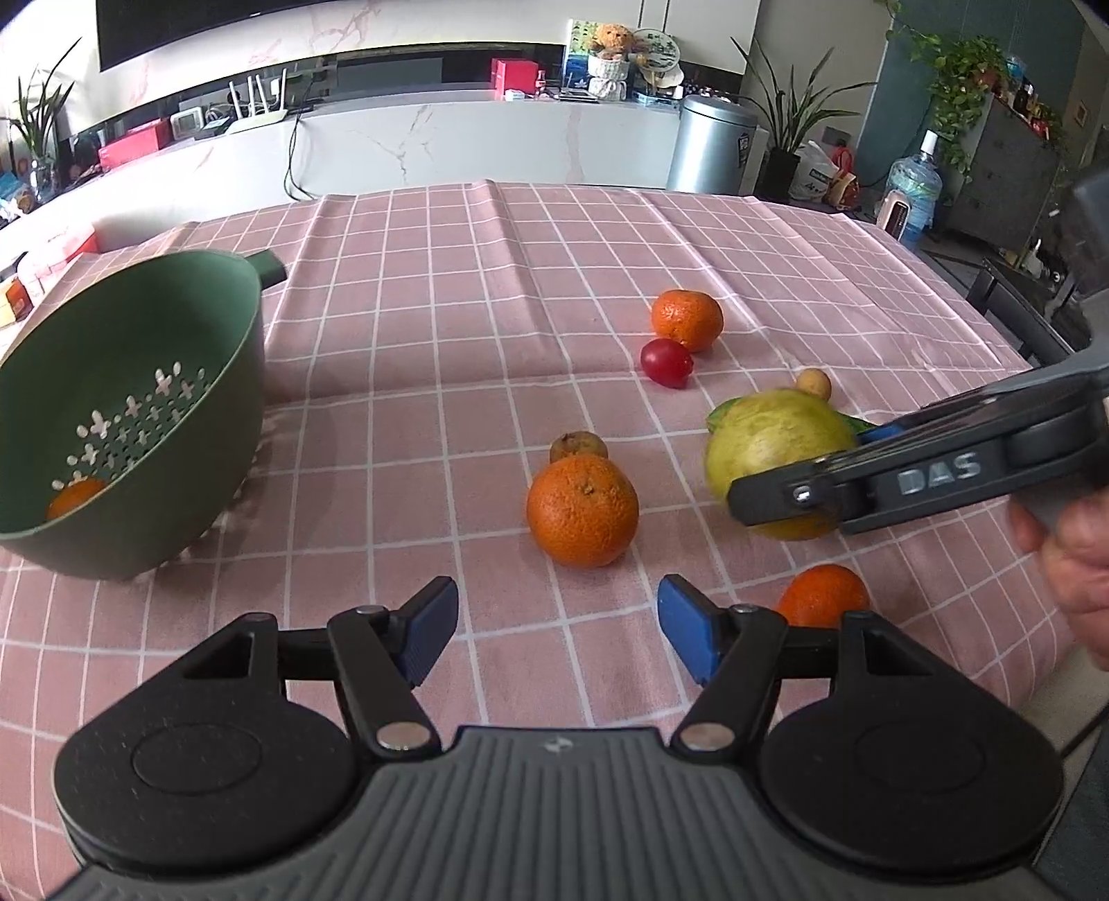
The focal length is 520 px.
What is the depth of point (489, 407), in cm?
28.0
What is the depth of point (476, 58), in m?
1.386
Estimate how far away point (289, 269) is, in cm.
36.7
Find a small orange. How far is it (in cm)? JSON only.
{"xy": [822, 592], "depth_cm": 18.3}
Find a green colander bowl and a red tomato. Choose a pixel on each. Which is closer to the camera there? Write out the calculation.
Green colander bowl: pixel (136, 386), depth ≈ 25.2 cm
Red tomato: pixel (667, 364), depth ≈ 29.6 cm
Depths: 25.2 < 29.6
Closer to the camera: green colander bowl
